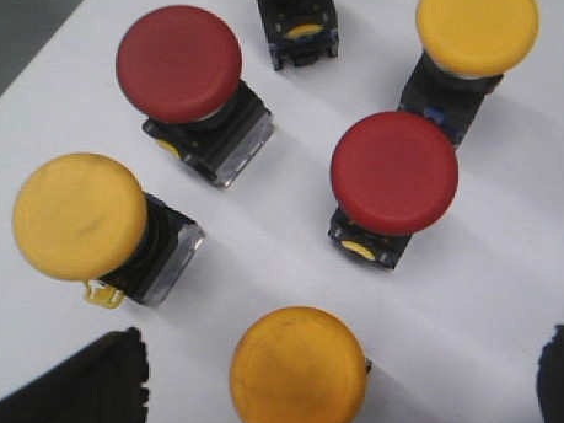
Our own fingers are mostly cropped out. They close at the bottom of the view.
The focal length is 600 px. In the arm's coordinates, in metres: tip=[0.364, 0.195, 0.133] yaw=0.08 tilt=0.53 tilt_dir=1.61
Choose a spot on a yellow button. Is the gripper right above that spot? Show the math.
Yellow button: pixel (300, 364)
Where the gripper would land: (335, 386)
Error right in the image ≈ -0.011 m
Error up in the image ≈ 0.006 m
Image right, in the arm's axes = (cos(yaw), sin(yaw)) = (cos(0.08), sin(0.08)) = (0.997, 0.080)
Image up, in the arm's axes = (-sin(yaw), cos(yaw)) = (-0.080, 0.997)
Move = error right × image right + error up × image up = -0.011 × (0.997, 0.080) + 0.006 × (-0.080, 0.997) = (-0.011, 0.005) m
Goal = tip + move = (0.364, 0.195) + (-0.011, 0.005) = (0.353, 0.200) m
Length of the move = √((-0.011)² + 0.005²) = 0.012 m
Lined up (within 0.02 m)? 0.012 < 0.02, so yes
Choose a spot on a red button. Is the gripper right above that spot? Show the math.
Red button: pixel (180, 55)
Where the gripper would land: (335, 386)
Error right in the image ≈ -0.050 m
Error up in the image ≈ 0.096 m
Image right, in the arm's axes = (cos(yaw), sin(yaw)) = (cos(0.08), sin(0.08)) = (0.997, 0.080)
Image up, in the arm's axes = (-sin(yaw), cos(yaw)) = (-0.080, 0.997)
Move = error right × image right + error up × image up = -0.050 × (0.997, 0.080) + 0.096 × (-0.080, 0.997) = (-0.058, 0.092) m
Goal = tip + move = (0.364, 0.195) + (-0.058, 0.092) = (0.306, 0.287) m
Length of the move = √((-0.058)² + 0.092²) = 0.109 m
Lined up (within 0.02 m)? 0.109 ≥ 0.02, so no
